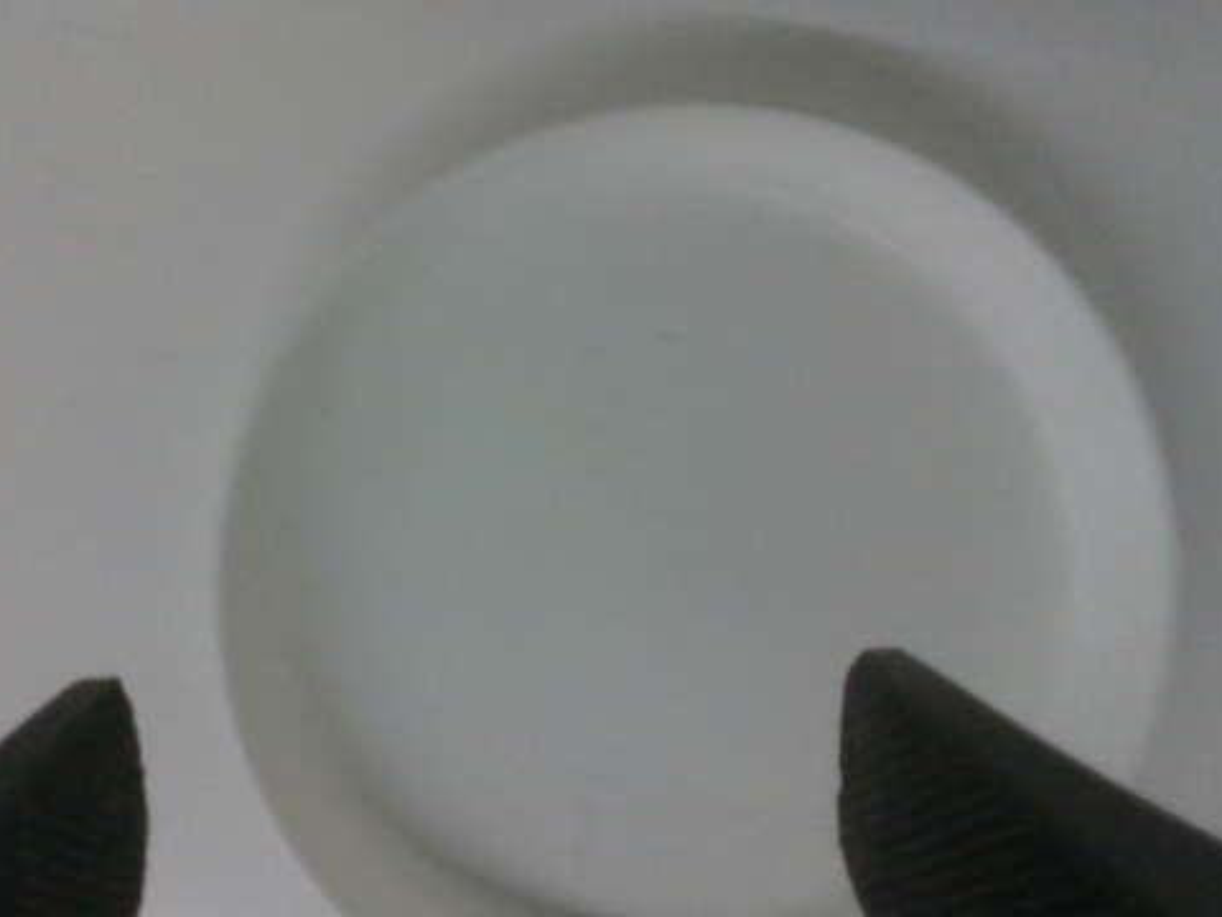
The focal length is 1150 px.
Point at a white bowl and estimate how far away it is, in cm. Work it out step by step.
Pixel: (693, 510)
Opposite edges: (230, 511), (1169, 511)
Apparent span = 1169 − 230 = 939 px
Physical span ≈ 18.3 cm
Distance from the camera = focal length × physical span ÷ apparent span = 1150 × 18.3 ÷ 939 = 22.4 cm
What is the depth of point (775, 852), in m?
0.242
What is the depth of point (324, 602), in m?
0.232
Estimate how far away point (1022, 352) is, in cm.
22.5
